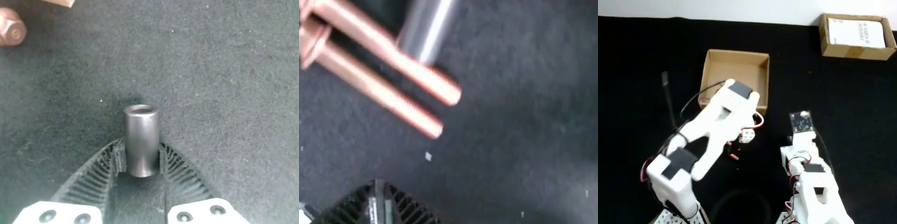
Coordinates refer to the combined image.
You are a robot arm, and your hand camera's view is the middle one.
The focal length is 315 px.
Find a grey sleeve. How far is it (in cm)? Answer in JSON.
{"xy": [427, 19], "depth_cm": 11.0}
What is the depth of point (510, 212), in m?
0.181
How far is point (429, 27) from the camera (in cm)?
11.1
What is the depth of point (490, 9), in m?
0.113
